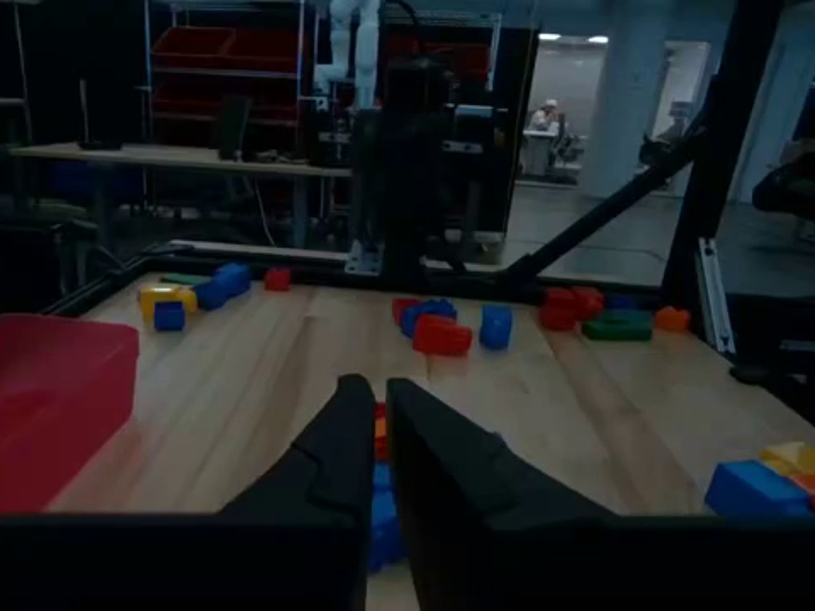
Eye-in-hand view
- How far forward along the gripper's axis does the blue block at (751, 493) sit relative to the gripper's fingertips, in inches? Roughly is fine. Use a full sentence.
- The axial distance from the jaws to the blue block at (751, 493) is 7 inches.
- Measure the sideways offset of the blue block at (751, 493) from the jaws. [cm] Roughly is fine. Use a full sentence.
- To line the gripper up with the blue block at (751, 493), it needs to move 25 centimetres to the right.
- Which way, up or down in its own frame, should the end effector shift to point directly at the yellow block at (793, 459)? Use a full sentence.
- For pointing at the yellow block at (793, 459), the required vertical shift in the gripper frame is down.
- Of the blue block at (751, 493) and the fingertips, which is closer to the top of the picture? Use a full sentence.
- The fingertips are closer to the top edge than the blue block at (751, 493).
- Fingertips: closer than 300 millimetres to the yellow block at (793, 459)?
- No.
